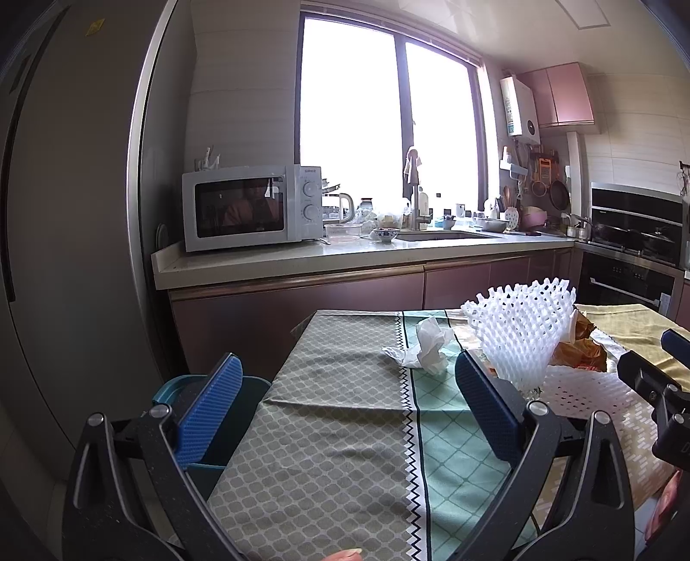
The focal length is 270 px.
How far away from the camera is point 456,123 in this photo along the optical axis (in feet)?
5.174

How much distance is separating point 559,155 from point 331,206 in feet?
7.069

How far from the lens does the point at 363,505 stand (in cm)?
14.2

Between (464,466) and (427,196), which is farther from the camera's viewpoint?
(427,196)

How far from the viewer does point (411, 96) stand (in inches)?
54.93

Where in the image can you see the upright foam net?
(520, 332)

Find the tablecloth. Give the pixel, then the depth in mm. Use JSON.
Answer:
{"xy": [337, 432], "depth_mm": 222}

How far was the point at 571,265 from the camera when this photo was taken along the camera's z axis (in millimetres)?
1315

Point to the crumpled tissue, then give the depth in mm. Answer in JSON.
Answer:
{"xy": [425, 350], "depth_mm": 304}

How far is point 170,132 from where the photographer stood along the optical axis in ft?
2.036

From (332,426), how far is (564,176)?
2591 mm

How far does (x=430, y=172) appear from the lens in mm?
1582

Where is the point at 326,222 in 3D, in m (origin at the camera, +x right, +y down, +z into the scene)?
(-0.096, -0.247, 1.142)

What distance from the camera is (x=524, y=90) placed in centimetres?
142.1

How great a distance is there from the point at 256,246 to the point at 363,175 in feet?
2.719

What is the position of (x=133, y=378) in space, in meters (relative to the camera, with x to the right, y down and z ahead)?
(-0.529, 0.245, 0.462)

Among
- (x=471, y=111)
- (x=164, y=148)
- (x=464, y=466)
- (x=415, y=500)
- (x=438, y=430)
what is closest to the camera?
(x=415, y=500)

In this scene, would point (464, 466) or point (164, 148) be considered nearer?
point (464, 466)

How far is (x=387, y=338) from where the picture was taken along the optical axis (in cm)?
40.5

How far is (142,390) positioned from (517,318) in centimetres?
76.5
